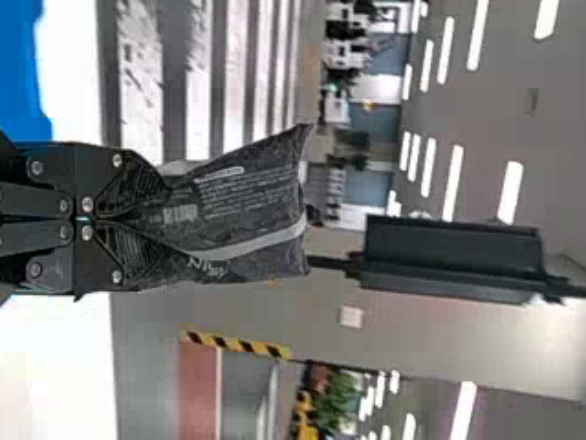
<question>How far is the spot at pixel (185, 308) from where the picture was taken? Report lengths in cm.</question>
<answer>267.3 centimeters</answer>
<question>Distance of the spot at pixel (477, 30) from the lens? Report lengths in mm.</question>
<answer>5909 millimeters</answer>
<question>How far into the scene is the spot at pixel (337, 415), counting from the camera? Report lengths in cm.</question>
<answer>757.7 centimeters</answer>
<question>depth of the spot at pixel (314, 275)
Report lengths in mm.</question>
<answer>2475 millimeters</answer>
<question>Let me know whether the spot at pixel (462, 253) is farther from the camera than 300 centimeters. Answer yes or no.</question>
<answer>no</answer>
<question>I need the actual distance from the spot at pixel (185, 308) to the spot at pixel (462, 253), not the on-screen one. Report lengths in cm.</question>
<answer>182.5 centimeters</answer>
